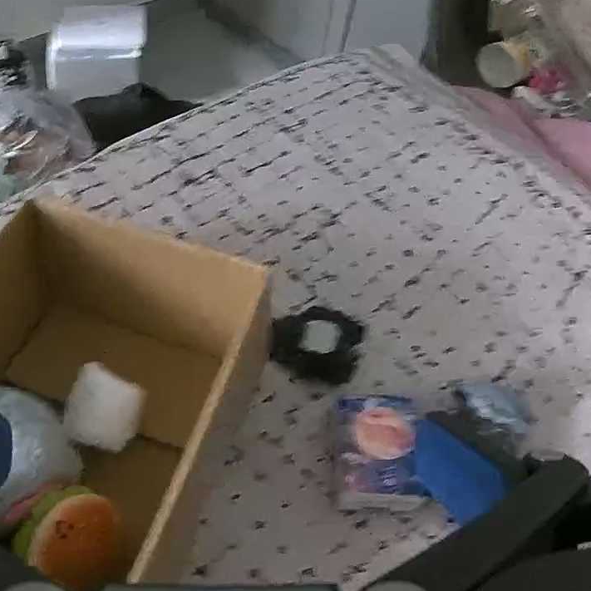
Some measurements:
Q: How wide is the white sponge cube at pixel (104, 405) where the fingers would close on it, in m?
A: 0.044 meters or so.
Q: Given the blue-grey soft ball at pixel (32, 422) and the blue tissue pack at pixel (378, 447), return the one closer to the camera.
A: The blue-grey soft ball, by the look of it.
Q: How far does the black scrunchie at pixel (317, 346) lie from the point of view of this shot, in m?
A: Estimated at 0.391 meters.
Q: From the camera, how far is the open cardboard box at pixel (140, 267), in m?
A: Roughly 0.360 meters.
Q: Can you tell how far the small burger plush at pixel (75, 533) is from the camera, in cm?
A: Its depth is about 27.4 centimeters.
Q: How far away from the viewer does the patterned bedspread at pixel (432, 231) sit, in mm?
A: 483 millimeters, roughly.
